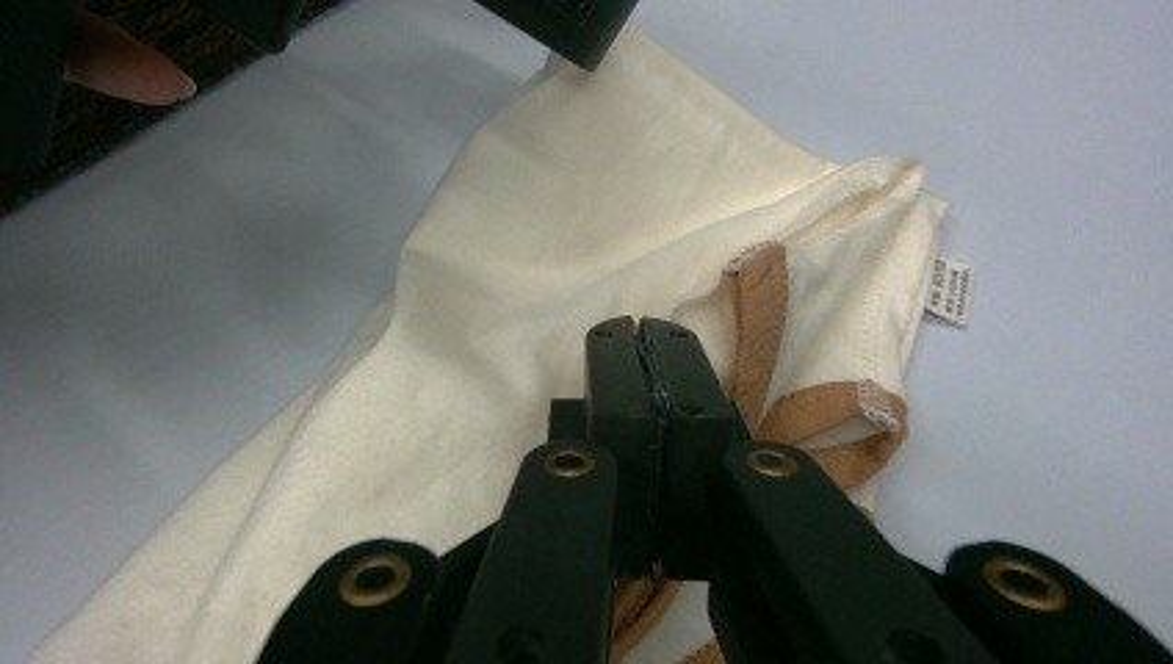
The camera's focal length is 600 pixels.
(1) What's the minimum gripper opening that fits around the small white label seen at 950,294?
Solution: 1 centimetre
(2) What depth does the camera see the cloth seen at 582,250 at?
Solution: 16 centimetres
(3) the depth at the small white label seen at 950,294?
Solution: 16 centimetres
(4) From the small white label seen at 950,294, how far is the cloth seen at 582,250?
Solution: 10 centimetres
